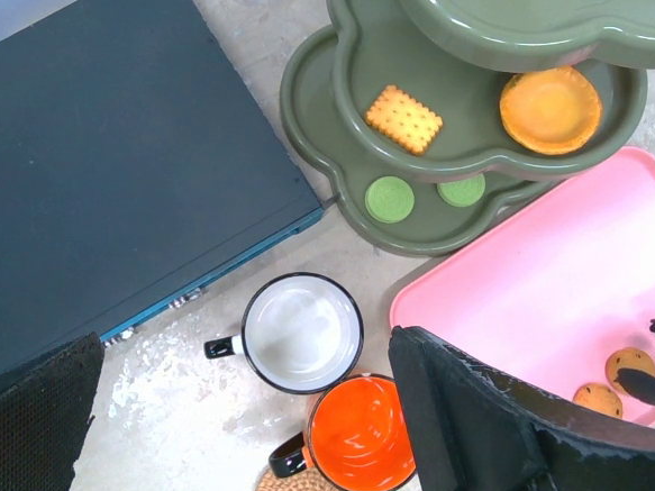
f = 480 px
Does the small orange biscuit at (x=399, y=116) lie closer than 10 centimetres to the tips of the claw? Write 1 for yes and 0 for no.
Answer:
0
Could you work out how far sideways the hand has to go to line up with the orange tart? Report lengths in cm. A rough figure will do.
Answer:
right 18 centimetres
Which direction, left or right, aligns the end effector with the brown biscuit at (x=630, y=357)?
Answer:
right
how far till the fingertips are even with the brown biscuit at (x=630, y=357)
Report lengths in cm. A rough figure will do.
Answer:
14 centimetres
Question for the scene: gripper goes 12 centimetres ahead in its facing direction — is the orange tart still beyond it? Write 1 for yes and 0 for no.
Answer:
1
